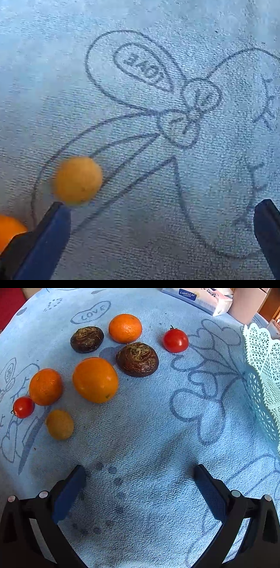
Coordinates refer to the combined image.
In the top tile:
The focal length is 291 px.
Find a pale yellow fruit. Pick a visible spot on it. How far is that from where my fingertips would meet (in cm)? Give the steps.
Where the fingertips would meet: at (160, 203), depth ≈ 13.1 cm
Pale yellow fruit: at (77, 180), depth ≈ 14.9 cm
Ahead = object depth - fingertip depth = 14.9 - 13.1 = 1.8 cm
Right of the fingertips ≈ -4.4 cm
Down from the fingertips ≈ -0.7 cm
Total distance = sqrt(ahead^2 + right^2 + down^2) = sqrt(1.8^2 + (-4.4)^2 + (-0.7)^2) = 4.8 cm
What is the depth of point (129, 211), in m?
0.159
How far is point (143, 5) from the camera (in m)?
0.220
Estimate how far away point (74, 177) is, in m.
0.148
